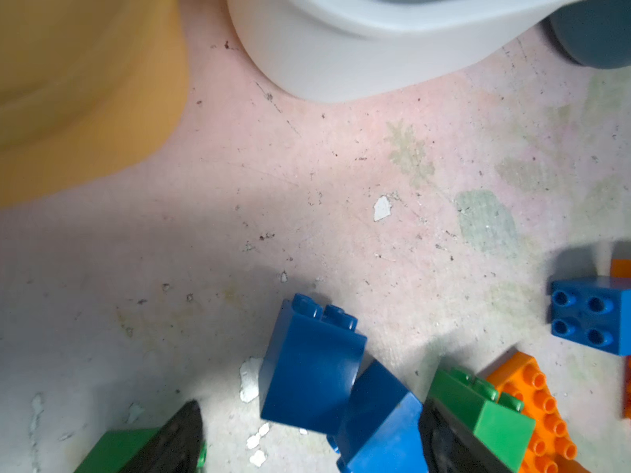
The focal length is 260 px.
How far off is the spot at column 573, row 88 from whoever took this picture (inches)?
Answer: Close to 6.6 in.
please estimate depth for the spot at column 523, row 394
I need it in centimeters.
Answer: About 14.6 cm from the camera.
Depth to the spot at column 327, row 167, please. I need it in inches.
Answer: 5.3 in.
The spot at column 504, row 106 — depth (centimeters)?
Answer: 15.8 cm, roughly.
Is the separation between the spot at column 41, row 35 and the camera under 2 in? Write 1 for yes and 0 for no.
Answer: 0
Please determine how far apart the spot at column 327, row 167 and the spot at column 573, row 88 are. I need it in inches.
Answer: They're about 6.3 in apart.
